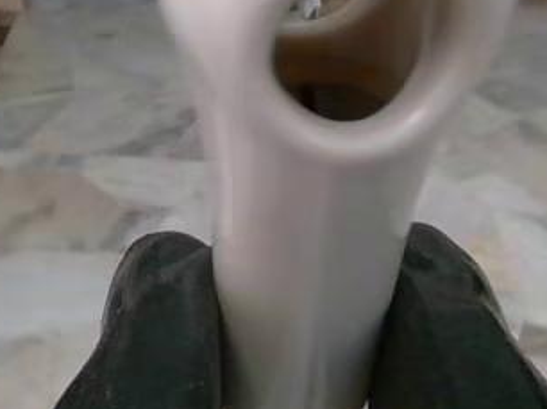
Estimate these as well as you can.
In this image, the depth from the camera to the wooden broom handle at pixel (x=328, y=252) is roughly 7.0 cm.
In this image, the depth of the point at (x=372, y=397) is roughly 9.2 cm.
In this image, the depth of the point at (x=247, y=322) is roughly 8.0 cm.
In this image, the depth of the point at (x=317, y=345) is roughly 8.0 cm.
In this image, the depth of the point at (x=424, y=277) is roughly 9.0 cm.
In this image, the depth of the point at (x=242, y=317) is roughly 8.0 cm.
